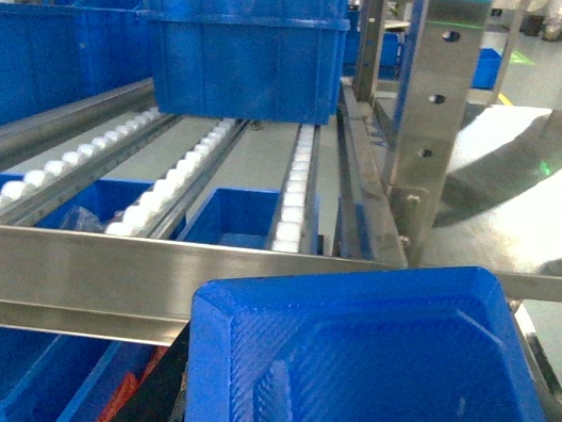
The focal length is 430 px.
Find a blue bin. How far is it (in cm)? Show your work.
Pixel: (376, 367)
Endpoints: (188, 366), (526, 366)
Size in pixels = 526 − 188 = 338 px
Real size ≈ 4.9 cm
Depth = focal length × real size ÷ size in pixels = 430 × 4.9 ÷ 338 = 6.2 cm
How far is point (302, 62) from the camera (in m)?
0.708
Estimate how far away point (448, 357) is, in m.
0.061
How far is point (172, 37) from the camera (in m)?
0.719
